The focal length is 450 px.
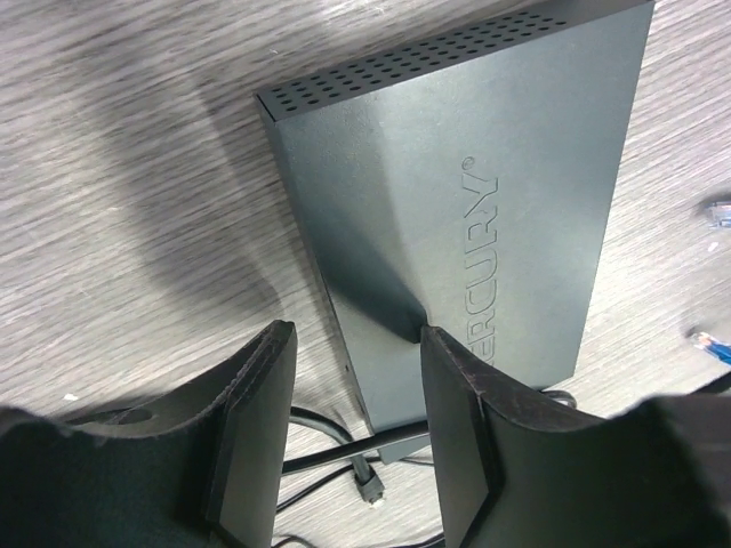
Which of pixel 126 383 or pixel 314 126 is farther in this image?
pixel 126 383

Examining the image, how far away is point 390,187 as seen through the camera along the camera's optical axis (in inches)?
4.42

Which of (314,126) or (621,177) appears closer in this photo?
(314,126)

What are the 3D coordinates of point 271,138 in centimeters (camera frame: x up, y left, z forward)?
(3.4, 2.3, 10.9)

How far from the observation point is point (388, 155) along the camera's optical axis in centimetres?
10.7

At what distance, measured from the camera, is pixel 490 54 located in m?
0.101

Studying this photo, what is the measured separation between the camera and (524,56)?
0.105 m

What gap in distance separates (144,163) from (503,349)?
14.2cm

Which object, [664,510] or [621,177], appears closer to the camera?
[664,510]

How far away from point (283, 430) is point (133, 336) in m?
0.057

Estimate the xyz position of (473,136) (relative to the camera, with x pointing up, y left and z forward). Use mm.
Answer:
(35, -27, 112)

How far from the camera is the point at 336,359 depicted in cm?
18.1

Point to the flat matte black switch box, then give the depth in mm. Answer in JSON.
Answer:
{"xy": [457, 206], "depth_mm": 124}

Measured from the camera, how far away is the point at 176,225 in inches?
4.86

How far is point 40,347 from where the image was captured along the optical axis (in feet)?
0.426

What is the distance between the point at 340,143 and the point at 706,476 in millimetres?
87

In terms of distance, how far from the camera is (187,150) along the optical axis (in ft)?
0.371

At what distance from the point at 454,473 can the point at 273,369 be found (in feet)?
0.157
